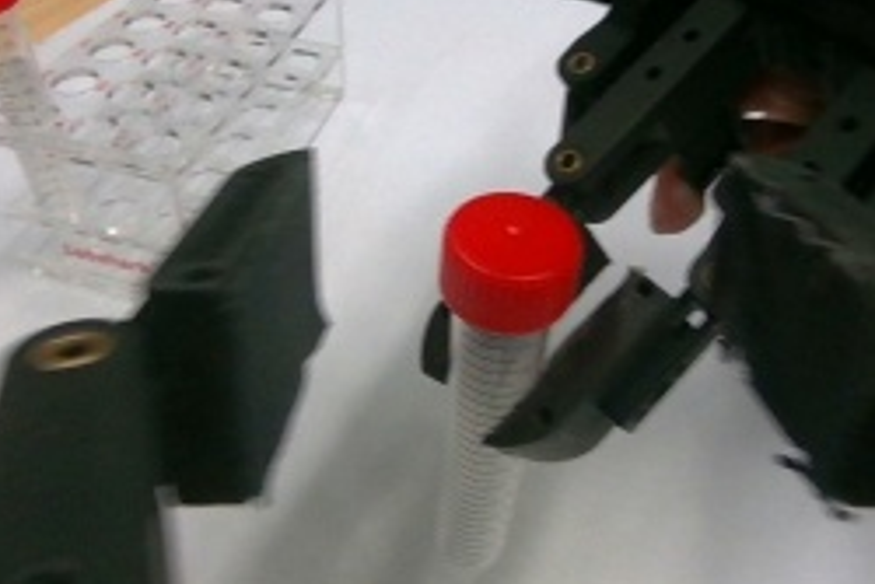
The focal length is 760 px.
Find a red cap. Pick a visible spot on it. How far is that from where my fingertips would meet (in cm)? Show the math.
Where the fingertips would meet: pixel (512, 233), depth ~ 11.4 cm
Red cap: pixel (512, 239), depth ~ 11.3 cm
Ahead = object depth - fingertip depth = 11.3 - 11.4 = -0.1 cm
Right of the fingertips ~ 0.0 cm
Down from the fingertips ~ 0.1 cm
Straight-line distance = sqrt(ahead**2 + right**2 + down**2) = sqrt((-0.1)**2 + 0.0**2 + 0.1**2) = 0.1 cm
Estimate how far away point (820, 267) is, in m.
0.07
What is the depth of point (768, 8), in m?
0.15
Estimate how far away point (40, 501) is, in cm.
5.3
